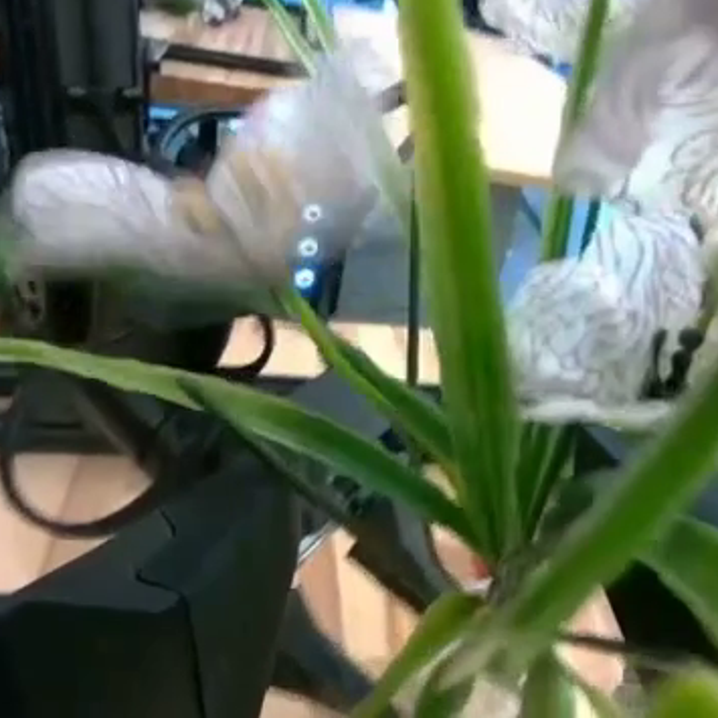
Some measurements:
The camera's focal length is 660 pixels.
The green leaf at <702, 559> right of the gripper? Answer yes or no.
Yes
